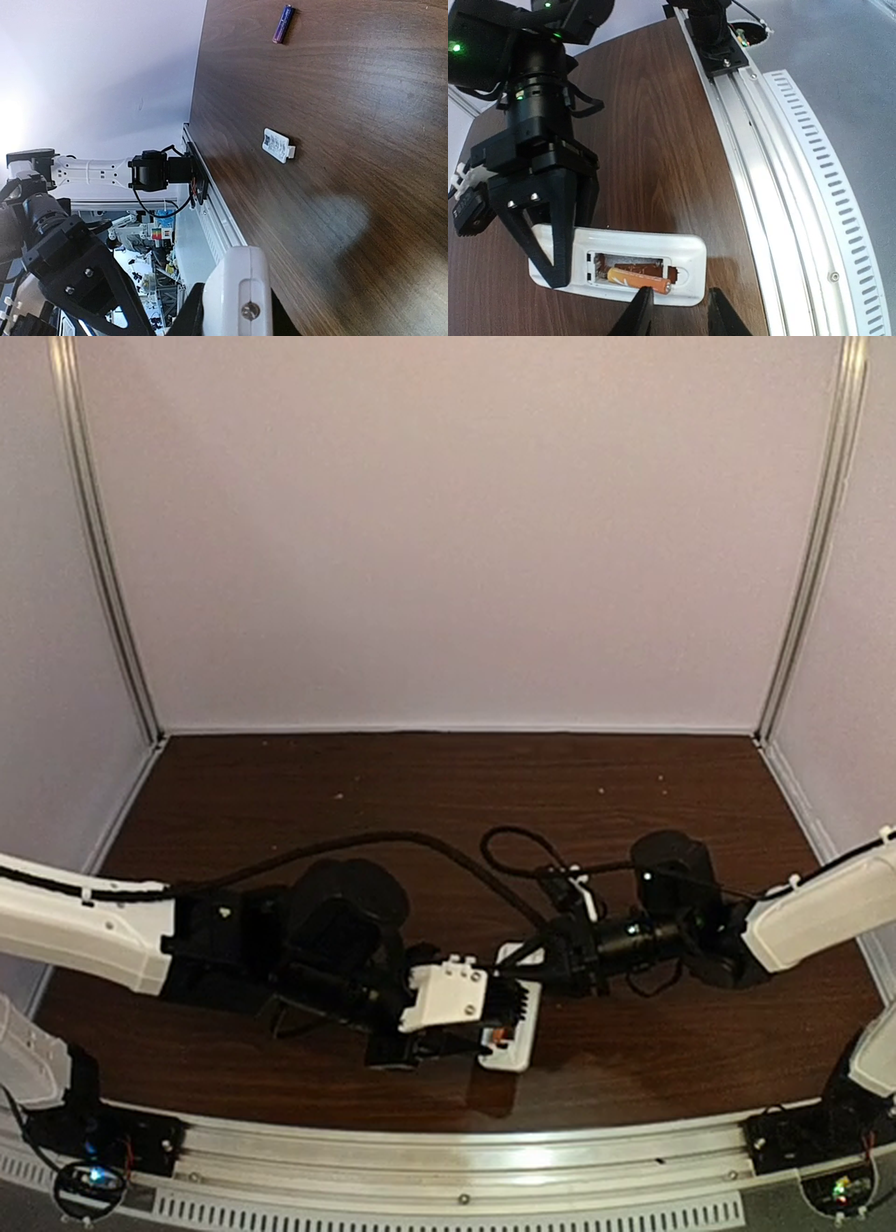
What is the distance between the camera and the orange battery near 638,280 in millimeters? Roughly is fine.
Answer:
137 mm, roughly.
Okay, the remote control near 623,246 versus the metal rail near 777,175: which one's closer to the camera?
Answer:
The remote control, by the look of it.
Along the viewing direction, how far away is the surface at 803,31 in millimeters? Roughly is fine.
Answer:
333 mm or so.
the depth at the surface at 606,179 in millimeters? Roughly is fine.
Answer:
I'd say 301 mm.
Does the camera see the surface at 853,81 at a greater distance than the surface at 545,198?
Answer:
yep
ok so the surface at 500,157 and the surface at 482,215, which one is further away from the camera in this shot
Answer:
The more distant is the surface at 482,215.
